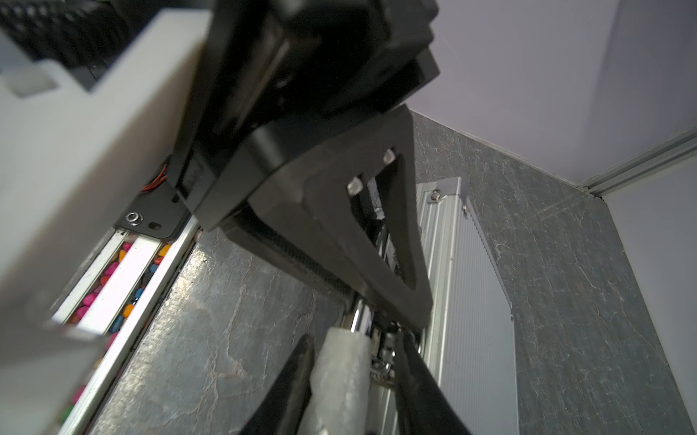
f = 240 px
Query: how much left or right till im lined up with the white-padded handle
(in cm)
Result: 0.4 centimeters to the left.
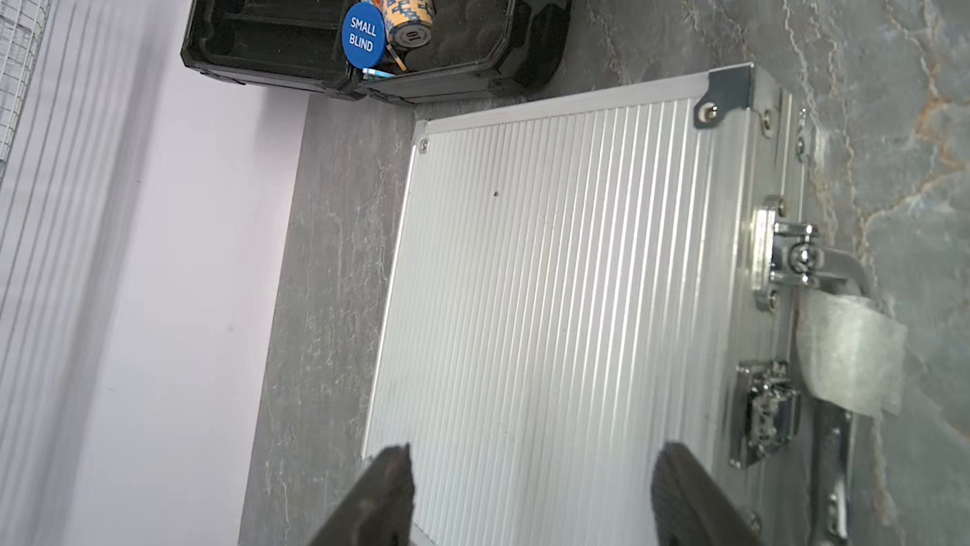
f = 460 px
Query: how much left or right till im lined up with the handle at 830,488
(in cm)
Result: 10.9 centimeters to the right.
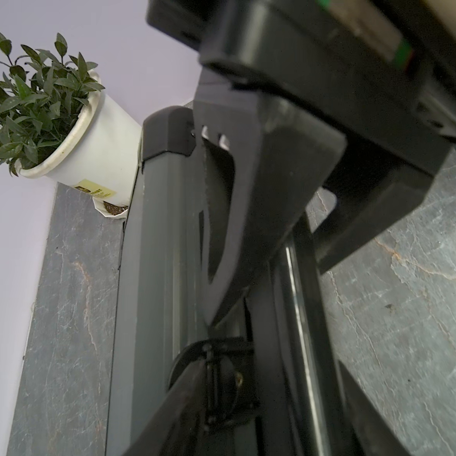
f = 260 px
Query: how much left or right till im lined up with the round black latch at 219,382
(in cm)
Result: 1.3 centimeters to the left.
